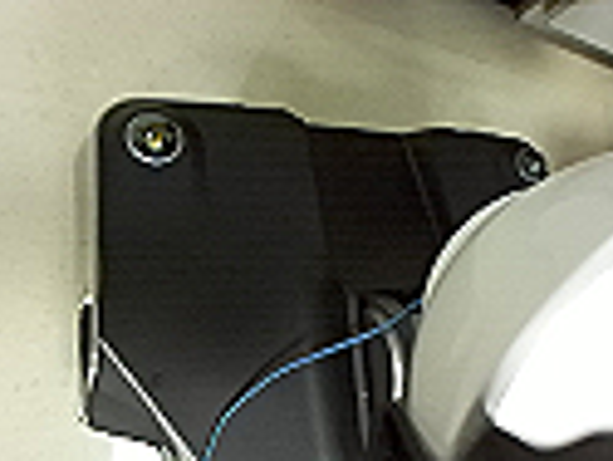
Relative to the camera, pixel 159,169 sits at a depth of 47 cm.
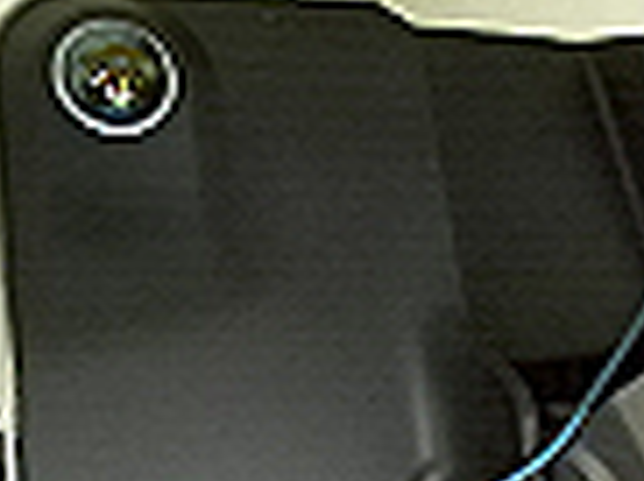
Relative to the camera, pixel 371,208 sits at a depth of 35 cm.
